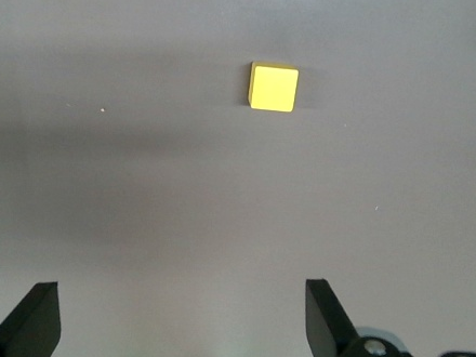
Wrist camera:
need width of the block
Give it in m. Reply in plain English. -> 0.055 m, roughly.
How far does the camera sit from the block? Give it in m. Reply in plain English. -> It's roughly 0.485 m from the lens.
